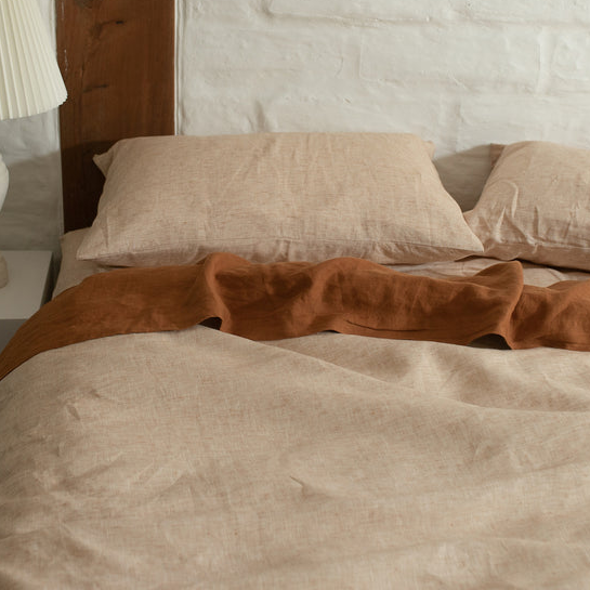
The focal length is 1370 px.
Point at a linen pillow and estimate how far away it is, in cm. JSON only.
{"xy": [275, 198], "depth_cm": 248.1}
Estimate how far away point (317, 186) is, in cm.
251.5
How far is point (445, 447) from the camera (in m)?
1.99
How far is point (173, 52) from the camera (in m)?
2.75
